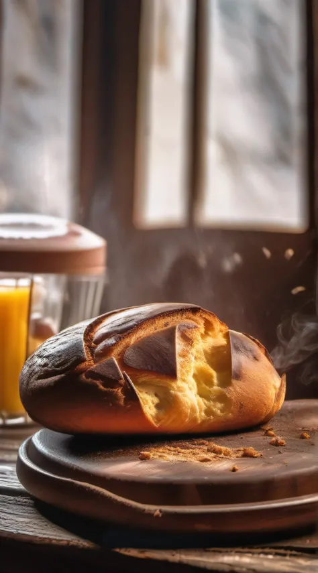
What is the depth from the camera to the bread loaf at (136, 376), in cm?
106.4
